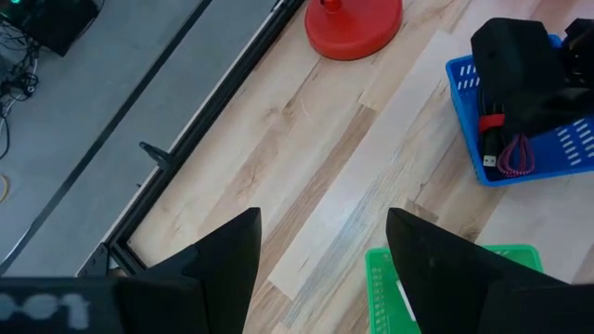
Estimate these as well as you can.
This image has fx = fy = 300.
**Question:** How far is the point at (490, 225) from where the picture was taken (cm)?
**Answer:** 33.5 cm

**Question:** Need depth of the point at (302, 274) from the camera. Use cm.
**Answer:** 37.9 cm

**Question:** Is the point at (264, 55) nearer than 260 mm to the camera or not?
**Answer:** no

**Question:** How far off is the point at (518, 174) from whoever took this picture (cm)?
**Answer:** 33.0 cm

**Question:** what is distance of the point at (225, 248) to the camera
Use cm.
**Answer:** 7.3 cm

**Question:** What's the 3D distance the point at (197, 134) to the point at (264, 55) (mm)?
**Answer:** 171 mm

